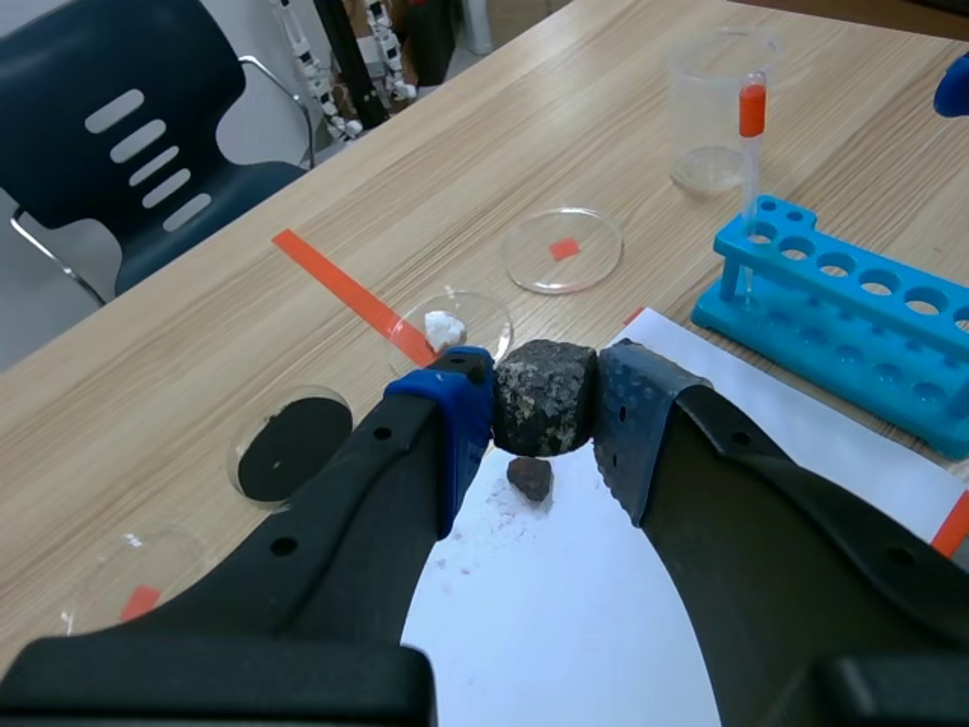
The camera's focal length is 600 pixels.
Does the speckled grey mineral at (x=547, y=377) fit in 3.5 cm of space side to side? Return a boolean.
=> true
